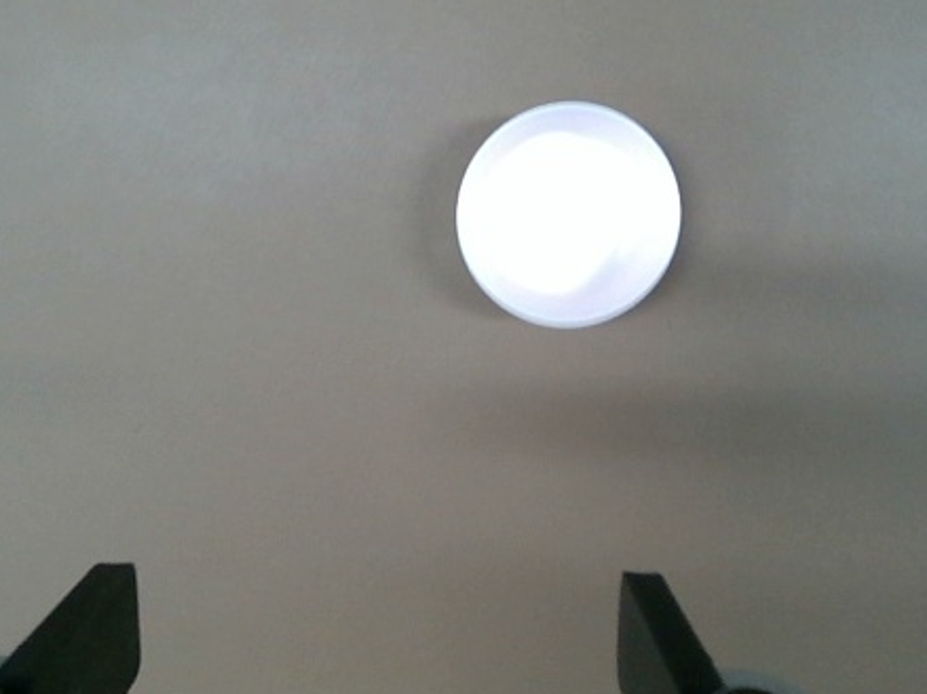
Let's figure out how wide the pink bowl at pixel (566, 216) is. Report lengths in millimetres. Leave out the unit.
125

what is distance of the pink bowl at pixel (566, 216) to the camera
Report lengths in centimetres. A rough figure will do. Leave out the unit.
47

